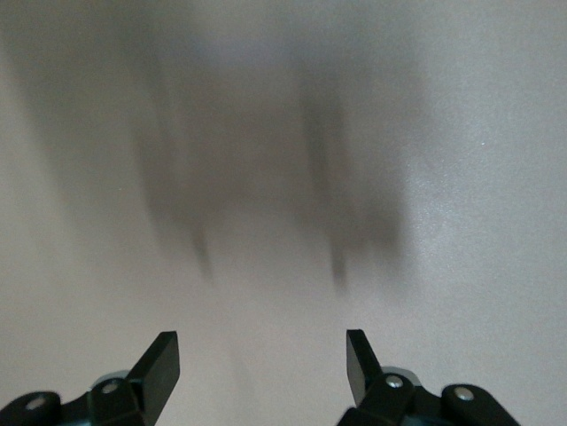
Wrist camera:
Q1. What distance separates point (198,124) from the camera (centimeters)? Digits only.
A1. 18.8

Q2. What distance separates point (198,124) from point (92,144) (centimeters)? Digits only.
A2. 7.1

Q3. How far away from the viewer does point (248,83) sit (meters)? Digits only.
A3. 0.177

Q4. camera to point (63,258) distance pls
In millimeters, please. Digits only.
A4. 232

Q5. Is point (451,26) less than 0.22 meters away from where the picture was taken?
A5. Yes

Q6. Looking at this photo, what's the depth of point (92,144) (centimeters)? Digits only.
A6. 20.5

